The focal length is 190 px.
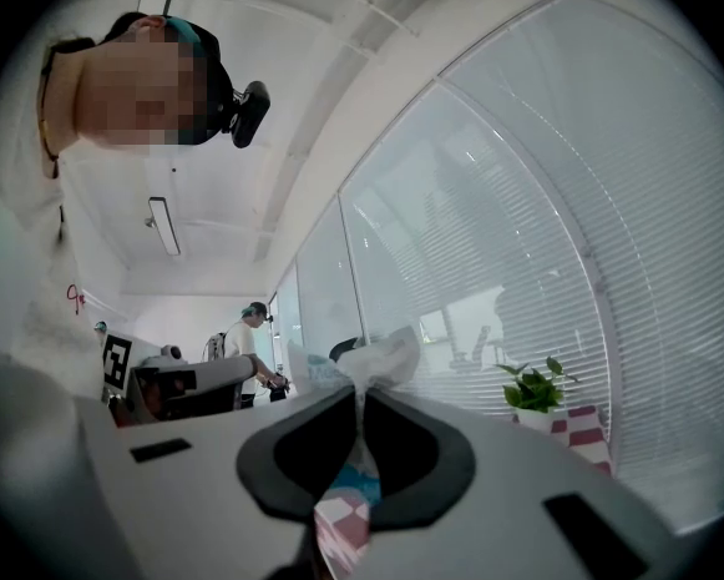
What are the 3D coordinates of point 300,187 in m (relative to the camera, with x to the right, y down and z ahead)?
(-0.793, -1.336, 2.242)

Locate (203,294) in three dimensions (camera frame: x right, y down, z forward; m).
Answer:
(-3.060, 0.066, 3.027)

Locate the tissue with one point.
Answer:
(375, 362)

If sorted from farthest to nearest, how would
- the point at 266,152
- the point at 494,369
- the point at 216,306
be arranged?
the point at 216,306 > the point at 266,152 > the point at 494,369

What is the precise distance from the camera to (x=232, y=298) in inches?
132.07

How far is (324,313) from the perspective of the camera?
161.1 cm

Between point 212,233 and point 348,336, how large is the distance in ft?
10.45

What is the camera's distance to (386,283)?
3.400 ft

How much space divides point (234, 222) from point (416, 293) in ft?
10.57

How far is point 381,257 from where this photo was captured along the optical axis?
1.07 m

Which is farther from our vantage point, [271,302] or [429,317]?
[271,302]

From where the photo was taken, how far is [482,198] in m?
0.62

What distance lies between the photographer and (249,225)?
9.466 feet

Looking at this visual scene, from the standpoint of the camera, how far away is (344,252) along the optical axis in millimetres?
1387

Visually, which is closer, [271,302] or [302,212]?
[302,212]

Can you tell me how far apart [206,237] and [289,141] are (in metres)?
2.28

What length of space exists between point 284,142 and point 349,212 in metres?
1.50

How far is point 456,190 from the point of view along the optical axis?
70.8cm
